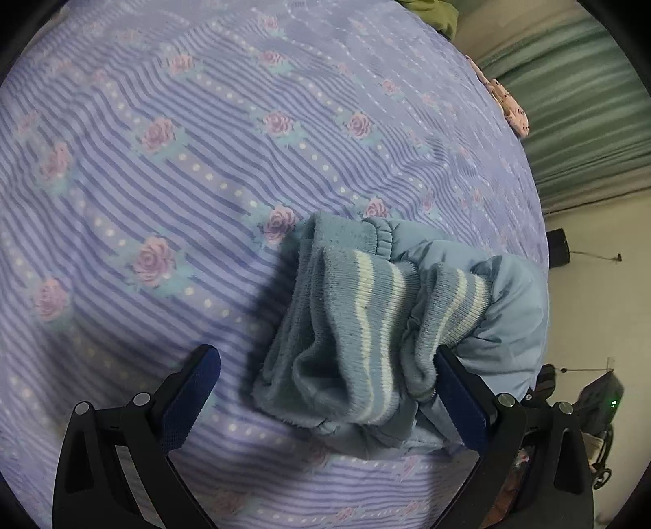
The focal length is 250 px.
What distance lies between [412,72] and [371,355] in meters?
0.337

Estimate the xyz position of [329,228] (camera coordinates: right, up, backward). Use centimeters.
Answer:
(0.3, 2.0, -10.6)

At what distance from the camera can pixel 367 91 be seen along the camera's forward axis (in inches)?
6.66

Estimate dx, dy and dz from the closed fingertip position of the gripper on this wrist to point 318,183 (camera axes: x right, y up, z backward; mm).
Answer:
(-2, 86, -3)

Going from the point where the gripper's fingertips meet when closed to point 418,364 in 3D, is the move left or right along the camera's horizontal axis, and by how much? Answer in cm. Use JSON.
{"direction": "right", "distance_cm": 3.8}

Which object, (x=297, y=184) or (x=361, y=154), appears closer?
(x=297, y=184)

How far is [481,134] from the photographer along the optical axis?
12.10 inches

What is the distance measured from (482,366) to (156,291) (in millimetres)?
148

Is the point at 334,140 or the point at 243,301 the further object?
the point at 334,140

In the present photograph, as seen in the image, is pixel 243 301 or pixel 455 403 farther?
pixel 243 301

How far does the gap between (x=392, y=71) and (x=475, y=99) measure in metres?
0.389

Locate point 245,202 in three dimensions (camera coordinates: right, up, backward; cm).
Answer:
(-3.6, 3.5, -11.1)

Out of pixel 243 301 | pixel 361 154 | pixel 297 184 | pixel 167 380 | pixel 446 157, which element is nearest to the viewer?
pixel 167 380

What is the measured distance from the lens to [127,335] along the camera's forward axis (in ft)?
0.257

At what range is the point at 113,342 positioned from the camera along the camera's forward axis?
7.4cm

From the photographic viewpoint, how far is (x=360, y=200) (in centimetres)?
14.7

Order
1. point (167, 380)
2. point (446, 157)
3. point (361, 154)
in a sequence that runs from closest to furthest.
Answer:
point (167, 380)
point (361, 154)
point (446, 157)

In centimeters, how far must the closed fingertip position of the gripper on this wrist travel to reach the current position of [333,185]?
8.7

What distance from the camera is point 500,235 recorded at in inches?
10.82

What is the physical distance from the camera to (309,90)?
0.455ft

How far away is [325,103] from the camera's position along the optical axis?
5.67 inches

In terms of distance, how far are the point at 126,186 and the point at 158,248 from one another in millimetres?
35

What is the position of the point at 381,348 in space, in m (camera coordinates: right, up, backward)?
(0.022, -0.027, -0.090)

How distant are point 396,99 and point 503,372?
9.40 inches

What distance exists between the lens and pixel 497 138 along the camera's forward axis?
0.394 m

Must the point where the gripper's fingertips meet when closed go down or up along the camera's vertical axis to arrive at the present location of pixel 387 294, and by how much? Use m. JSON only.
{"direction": "up", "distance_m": 0.028}
